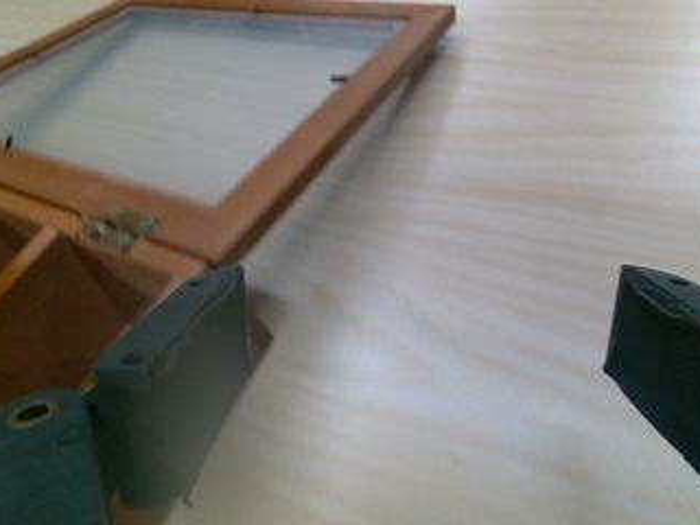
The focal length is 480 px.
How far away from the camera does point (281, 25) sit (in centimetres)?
30.8

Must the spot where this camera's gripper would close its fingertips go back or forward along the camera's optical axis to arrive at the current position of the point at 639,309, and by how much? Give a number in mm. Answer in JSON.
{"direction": "back", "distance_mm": 30}

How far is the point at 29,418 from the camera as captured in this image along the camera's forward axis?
0.212 feet

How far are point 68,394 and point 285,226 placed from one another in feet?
0.490

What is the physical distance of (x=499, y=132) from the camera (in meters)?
0.210

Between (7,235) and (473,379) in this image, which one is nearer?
(473,379)

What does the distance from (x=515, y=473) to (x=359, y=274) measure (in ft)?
0.293

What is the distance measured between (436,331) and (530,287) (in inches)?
1.46

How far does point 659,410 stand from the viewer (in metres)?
0.079

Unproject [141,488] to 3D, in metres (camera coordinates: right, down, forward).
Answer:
(-0.030, 0.033, 0.071)

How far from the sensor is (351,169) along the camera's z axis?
8.71 inches

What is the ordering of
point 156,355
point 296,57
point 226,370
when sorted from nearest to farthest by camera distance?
1. point 156,355
2. point 226,370
3. point 296,57

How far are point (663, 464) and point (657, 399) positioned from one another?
6.6 cm

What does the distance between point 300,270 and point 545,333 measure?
0.097 metres

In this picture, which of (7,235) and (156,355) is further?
(7,235)

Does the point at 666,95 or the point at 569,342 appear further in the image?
the point at 666,95

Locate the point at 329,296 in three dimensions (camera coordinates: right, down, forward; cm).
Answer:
(-0.8, 1.3, 18.6)

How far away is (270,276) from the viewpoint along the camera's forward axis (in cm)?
19.9

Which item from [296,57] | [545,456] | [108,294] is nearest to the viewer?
[545,456]

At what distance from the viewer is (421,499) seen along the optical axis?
138 mm

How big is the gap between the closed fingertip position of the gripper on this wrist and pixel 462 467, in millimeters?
62

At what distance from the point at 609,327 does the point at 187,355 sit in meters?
0.133

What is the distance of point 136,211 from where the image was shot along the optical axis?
0.555ft

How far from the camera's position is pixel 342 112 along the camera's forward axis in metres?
0.200

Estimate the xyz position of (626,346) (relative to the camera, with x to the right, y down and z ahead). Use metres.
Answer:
(0.053, 0.016, 0.086)

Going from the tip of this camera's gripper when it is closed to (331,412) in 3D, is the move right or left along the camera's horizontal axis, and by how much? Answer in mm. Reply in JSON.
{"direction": "left", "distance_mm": 23}

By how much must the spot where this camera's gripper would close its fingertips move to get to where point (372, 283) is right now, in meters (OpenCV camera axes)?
(-0.008, 0.000, 0.072)
